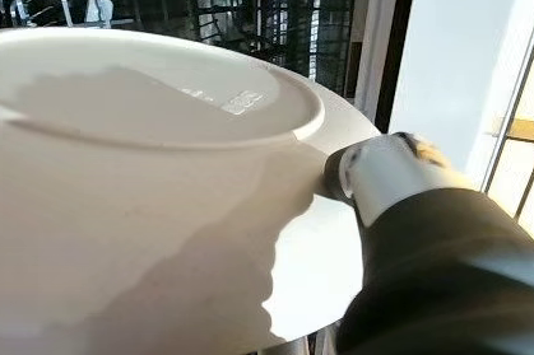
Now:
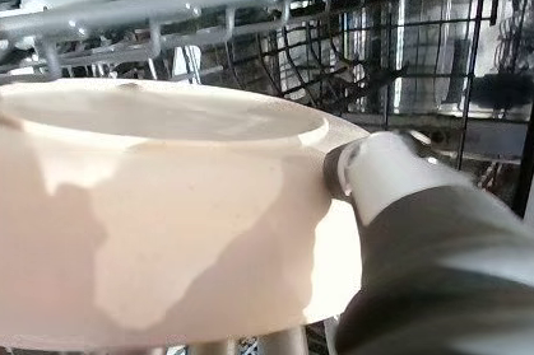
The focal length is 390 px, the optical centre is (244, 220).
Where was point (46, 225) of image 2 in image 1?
out of view
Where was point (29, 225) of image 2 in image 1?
out of view
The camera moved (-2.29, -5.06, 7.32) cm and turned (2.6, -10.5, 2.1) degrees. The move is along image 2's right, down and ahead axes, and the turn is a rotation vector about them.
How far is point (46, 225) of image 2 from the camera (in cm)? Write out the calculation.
Same point in image 1: out of view, so can't triangulate
Depth by eye ≈ 8.6 cm
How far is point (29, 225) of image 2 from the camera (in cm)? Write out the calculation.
Same point in image 1: out of view, so can't triangulate
Depth by eye ≈ 8.6 cm
